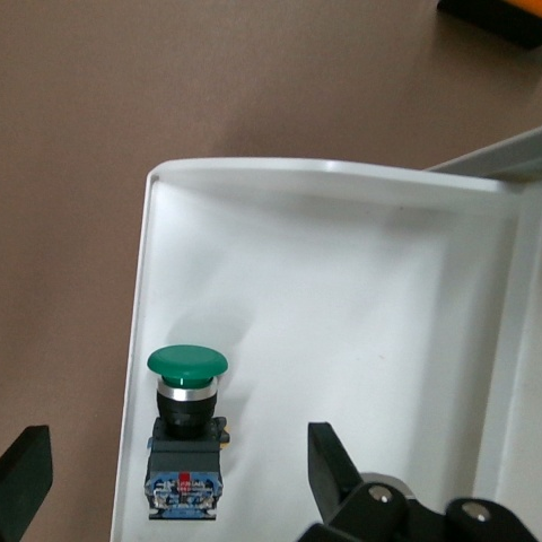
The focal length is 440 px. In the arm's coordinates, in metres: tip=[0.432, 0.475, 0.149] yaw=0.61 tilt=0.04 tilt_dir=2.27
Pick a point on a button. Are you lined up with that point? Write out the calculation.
Button: pixel (184, 435)
Where the gripper would land: (183, 399)
Gap right in the picture ≈ 0.000 m
Gap up in the picture ≈ -0.019 m
Picture right, in the arm's axes = (cos(yaw), sin(yaw)) = (cos(0.61), sin(0.61)) = (0.820, 0.573)
Picture up, in the arm's axes = (-sin(yaw), cos(yaw)) = (-0.573, 0.820)
Move = gap right · picture right + gap up · picture up = 0.000 · (0.820, 0.573) + (-0.019) · (-0.573, 0.820) = (0.011, -0.016) m
Goal = tip + move = (0.432, 0.475) + (0.011, -0.016) = (0.443, 0.459) m
Length of the move = √(0.011² + (-0.016)²) = 0.019 m
Lined up (within 0.02 m)? 0.019 < 0.02, so yes
